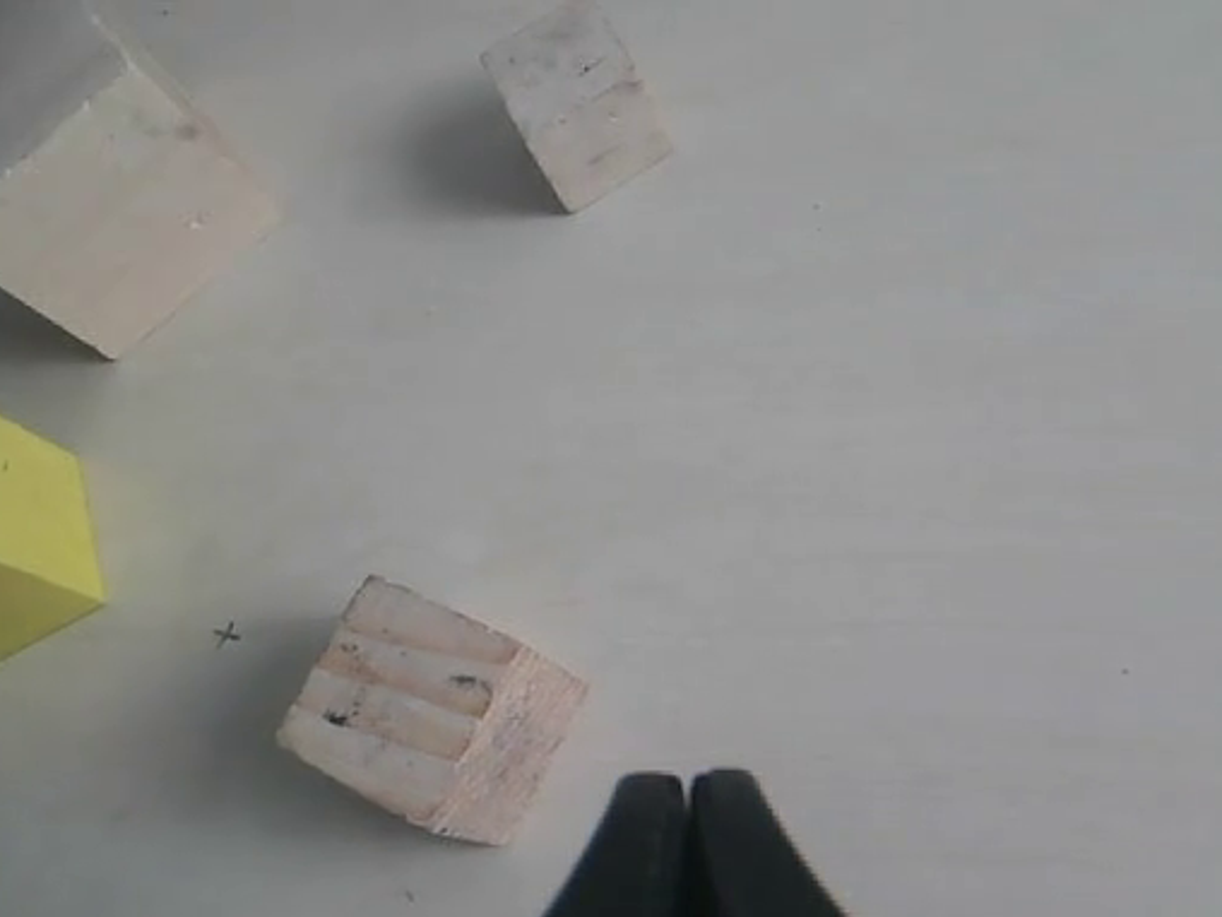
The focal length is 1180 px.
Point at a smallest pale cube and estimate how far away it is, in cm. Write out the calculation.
Pixel: (426, 711)
Endpoints: (322, 655), (542, 774)
Span in the image = sqrt((542 - 322)^2 + (774 - 655)^2) = 250 px
Actual span: about 6.7 cm
Distance = focal length * actual span / span in the image = 1180 * 6.7 / 250 = 31.6 cm
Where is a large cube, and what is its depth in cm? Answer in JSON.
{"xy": [63, 169], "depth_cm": 36.1}
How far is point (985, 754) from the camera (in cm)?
29.8
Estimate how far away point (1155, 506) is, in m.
0.307
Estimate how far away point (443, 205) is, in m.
0.410
